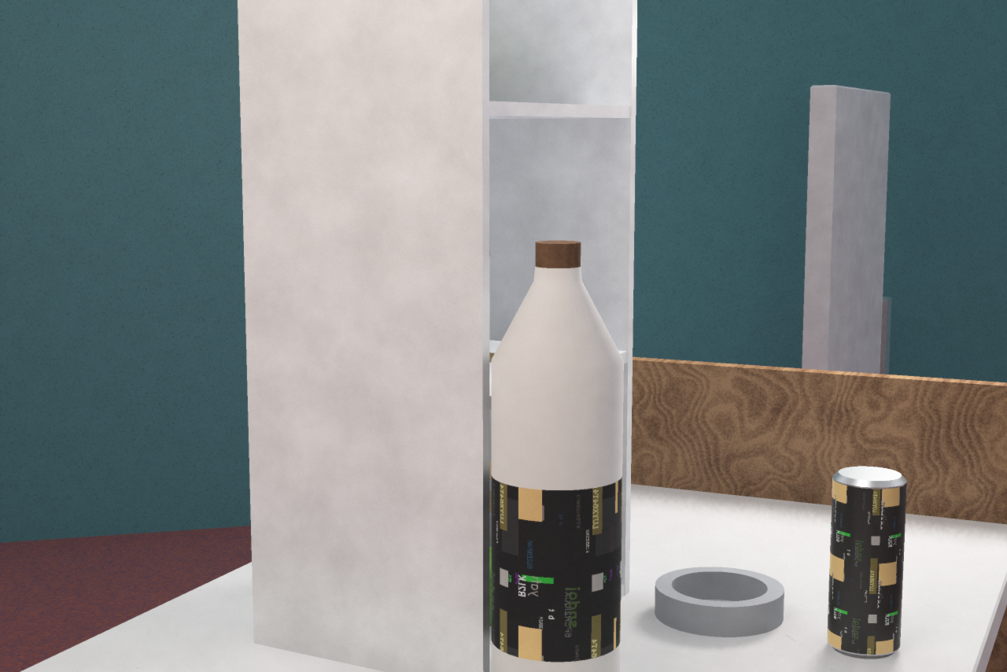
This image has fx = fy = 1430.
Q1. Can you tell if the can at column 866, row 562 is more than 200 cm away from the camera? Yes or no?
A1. No

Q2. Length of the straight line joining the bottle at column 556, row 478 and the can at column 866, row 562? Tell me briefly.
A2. 26.7 cm

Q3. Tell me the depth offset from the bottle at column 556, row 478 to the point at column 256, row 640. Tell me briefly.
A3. 16.2 cm more distance.

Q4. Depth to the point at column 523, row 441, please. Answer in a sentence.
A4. The camera is 91.8 cm from the point at column 523, row 441.

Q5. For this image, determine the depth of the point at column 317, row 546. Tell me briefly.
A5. 103.8 cm, roughly.

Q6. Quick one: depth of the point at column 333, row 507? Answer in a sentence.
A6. I'd estimate 102.6 cm.

